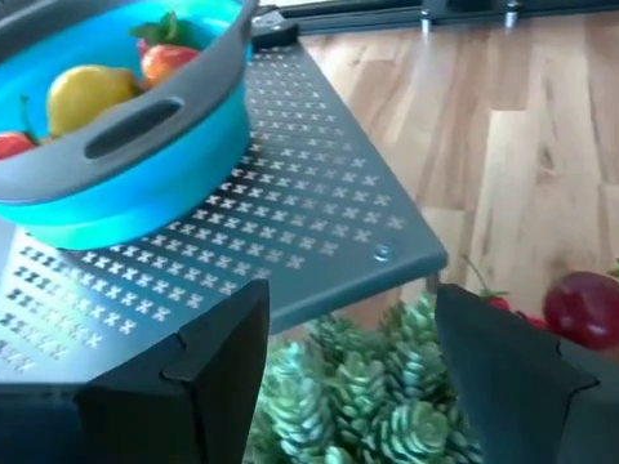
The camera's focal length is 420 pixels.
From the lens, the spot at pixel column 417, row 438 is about 0.120 metres away.
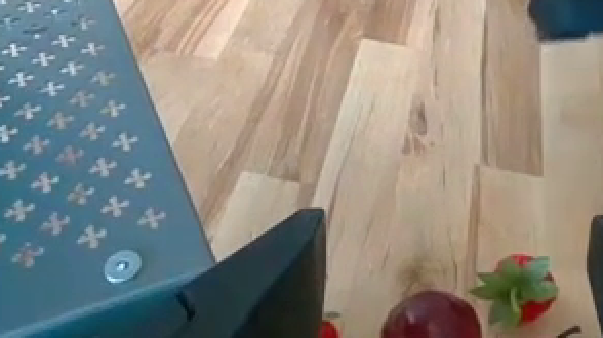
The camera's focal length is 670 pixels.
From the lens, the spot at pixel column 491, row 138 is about 0.430 metres away.
